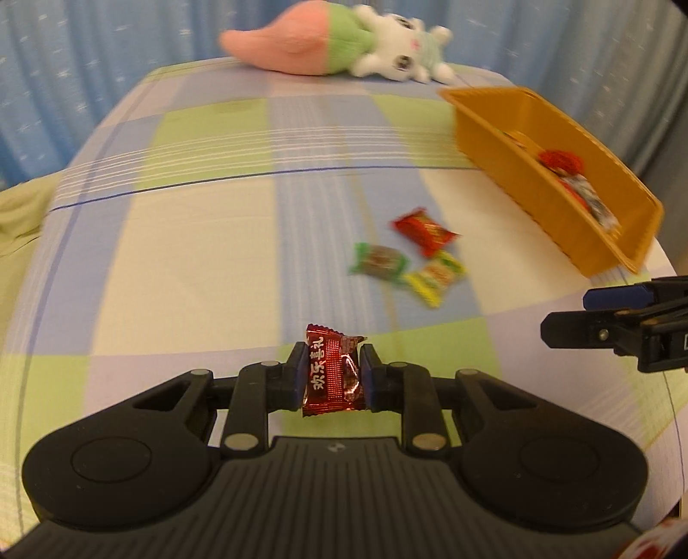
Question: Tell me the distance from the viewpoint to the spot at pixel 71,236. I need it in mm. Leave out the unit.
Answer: 238

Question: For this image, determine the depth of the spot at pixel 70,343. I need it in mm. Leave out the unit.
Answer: 181

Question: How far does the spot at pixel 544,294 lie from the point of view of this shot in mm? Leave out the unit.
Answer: 236

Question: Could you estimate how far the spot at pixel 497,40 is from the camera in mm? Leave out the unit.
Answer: 548

